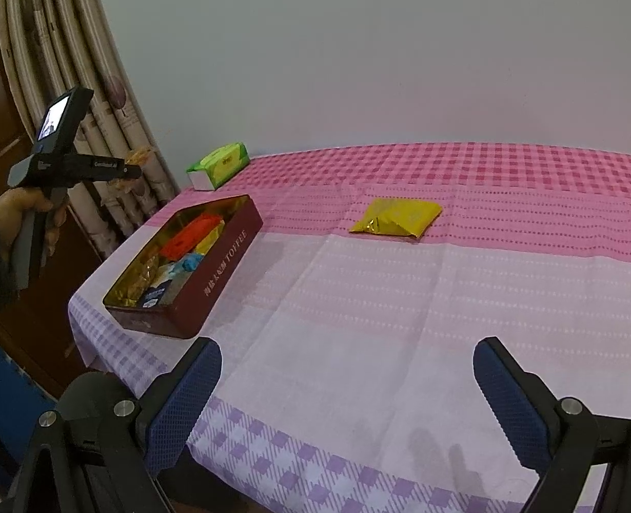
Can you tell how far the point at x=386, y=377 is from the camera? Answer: 23 cm.
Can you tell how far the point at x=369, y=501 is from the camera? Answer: 16 cm.
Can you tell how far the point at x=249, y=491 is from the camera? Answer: 19 cm.
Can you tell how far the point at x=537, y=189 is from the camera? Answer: 34 cm.
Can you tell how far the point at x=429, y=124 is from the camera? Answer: 52 cm.
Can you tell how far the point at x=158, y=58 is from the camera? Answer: 73 cm.
